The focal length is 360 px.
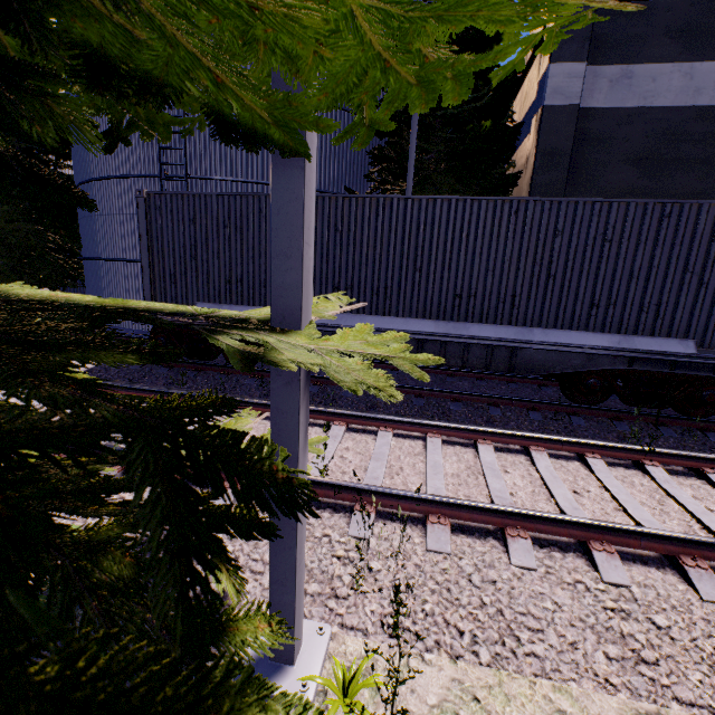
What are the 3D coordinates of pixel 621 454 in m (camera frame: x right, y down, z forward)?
(3.93, 1.44, 5.32)

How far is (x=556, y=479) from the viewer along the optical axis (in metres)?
4.71

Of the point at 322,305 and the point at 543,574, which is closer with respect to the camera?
the point at 322,305

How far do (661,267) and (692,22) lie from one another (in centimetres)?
818

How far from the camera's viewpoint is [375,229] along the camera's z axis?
725 cm

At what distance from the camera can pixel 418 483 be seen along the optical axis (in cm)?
455

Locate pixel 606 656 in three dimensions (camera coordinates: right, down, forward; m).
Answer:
(1.82, 2.18, 2.61)

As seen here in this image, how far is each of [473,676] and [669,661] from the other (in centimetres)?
147

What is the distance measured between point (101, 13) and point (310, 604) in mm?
3542

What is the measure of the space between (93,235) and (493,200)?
16428 millimetres

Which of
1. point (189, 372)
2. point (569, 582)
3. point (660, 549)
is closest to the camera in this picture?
point (569, 582)

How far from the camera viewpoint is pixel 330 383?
823 cm

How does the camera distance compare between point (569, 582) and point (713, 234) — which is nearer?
point (569, 582)

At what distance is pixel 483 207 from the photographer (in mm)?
6781

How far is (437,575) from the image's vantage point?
316 cm

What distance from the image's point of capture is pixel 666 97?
964 centimetres

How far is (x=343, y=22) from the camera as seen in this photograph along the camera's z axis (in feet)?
3.24

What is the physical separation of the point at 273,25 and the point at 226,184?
1416 cm

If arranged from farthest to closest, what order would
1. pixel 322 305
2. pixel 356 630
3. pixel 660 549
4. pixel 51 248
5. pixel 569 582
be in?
1. pixel 51 248
2. pixel 660 549
3. pixel 569 582
4. pixel 356 630
5. pixel 322 305

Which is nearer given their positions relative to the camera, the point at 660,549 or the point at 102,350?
the point at 102,350

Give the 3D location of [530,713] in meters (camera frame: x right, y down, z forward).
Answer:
(1.10, 2.26, 2.28)

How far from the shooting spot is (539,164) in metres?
10.3

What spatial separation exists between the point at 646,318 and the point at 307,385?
733 centimetres
